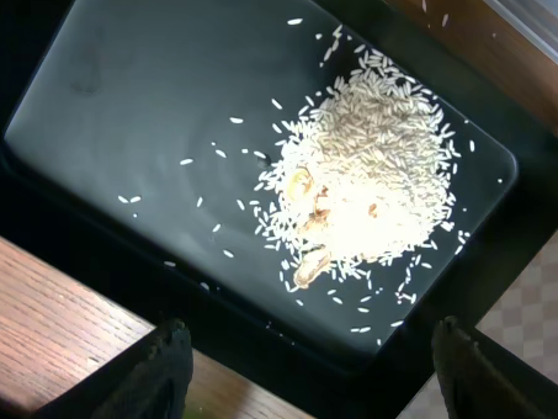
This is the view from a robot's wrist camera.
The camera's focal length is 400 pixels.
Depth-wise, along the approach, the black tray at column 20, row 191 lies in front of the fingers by 12.4 cm.
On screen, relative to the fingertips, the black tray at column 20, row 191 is higher.
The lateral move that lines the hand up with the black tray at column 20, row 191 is 15.7 cm to the left.
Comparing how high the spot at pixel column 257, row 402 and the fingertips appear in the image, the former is lower.
